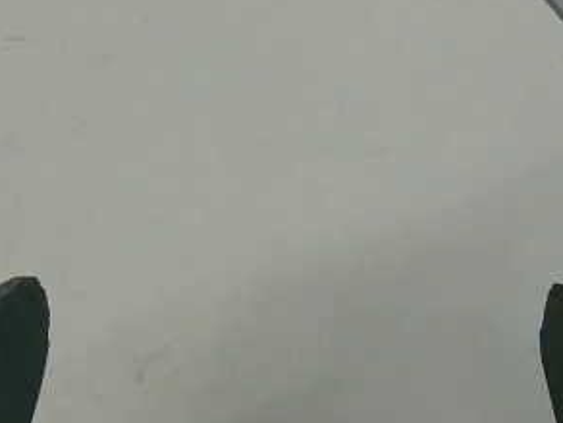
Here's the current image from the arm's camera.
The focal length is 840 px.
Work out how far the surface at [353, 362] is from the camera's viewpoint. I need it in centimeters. 23.8 cm
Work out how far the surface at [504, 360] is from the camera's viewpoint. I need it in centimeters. 23.6 cm
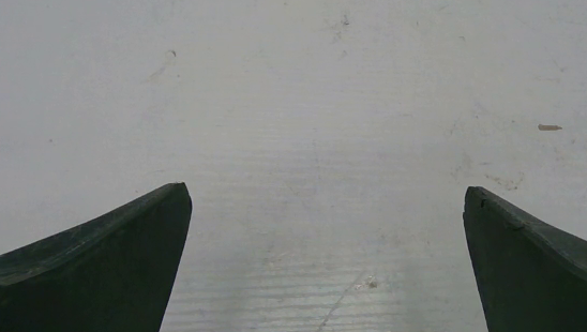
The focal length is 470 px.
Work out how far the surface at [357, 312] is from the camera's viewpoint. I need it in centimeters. 19.4 cm
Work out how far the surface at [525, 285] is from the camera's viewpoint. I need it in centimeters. 9.6 cm
